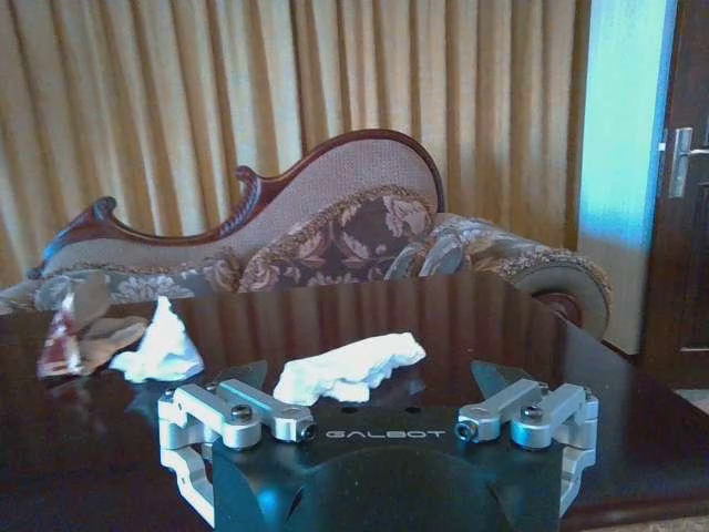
**Question:** In the actual world, point (x=162, y=280) is how far from point (x=18, y=296)? [feet] Number only.
**Answer:** 1.7

**Question:** Camera-to-point (x=206, y=184) range? [feet] Number only.
**Answer:** 7.4

**Question:** Is point (x=402, y=202) less than 10ft out from the lens? (Y/N)
**Answer:** Y

